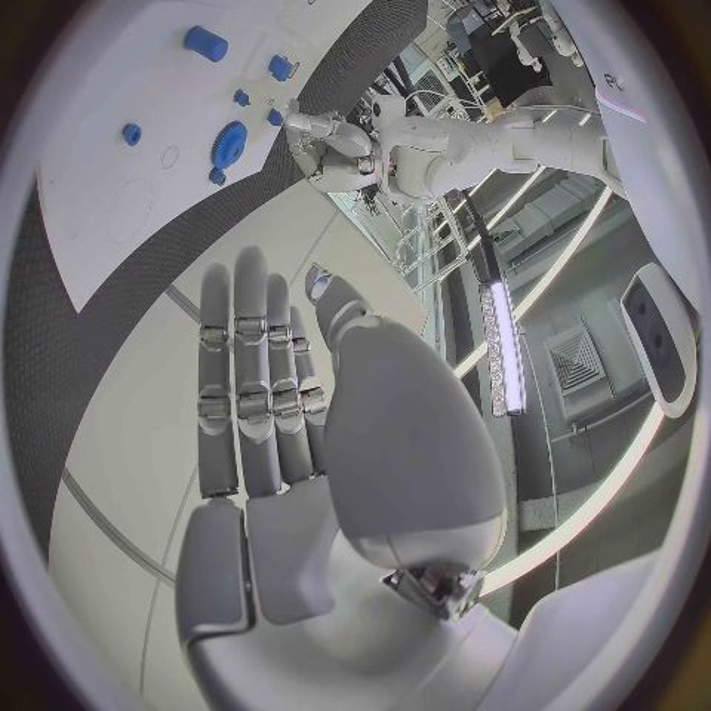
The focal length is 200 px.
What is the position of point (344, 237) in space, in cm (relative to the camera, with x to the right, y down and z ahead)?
(-3.2, -68.2, 135.2)

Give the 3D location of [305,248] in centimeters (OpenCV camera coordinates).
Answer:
(-29.8, -59.8, 129.5)

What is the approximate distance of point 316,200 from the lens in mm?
1234

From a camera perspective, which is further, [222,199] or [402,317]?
[402,317]

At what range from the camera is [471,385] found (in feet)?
7.663

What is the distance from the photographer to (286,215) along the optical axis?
114.1cm

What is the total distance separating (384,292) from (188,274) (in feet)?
4.098

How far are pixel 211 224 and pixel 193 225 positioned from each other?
6.8 centimetres

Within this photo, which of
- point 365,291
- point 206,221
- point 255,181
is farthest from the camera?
point 365,291

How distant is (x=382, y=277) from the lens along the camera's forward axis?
4.721 feet

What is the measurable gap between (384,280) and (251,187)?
1187 millimetres

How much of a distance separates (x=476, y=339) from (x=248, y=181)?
9.660ft

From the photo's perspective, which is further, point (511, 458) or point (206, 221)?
point (511, 458)

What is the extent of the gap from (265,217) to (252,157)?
913 millimetres

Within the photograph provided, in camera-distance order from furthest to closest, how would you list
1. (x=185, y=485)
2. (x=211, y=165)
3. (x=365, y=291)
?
(x=365, y=291) > (x=185, y=485) > (x=211, y=165)

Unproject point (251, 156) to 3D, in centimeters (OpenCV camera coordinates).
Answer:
(-18.2, -29.8, 27.6)

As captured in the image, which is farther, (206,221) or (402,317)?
(402,317)

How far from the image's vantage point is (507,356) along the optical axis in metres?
0.520

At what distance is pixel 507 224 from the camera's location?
2.731 meters

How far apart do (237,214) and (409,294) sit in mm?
1313

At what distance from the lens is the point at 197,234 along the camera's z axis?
11.75 inches

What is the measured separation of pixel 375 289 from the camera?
1442 mm

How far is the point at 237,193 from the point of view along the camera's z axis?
1.117 feet
